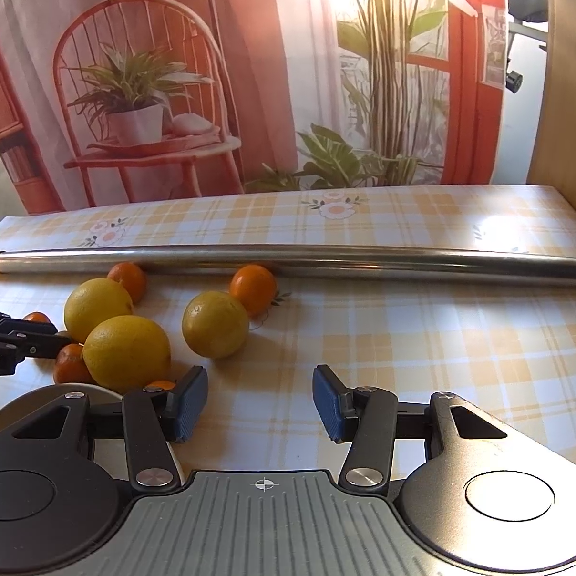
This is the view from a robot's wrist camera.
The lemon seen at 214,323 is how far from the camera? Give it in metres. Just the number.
0.232
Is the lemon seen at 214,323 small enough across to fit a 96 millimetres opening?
yes
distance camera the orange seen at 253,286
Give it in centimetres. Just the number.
26.6
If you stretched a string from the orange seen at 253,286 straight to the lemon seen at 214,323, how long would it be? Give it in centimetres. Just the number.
4.9
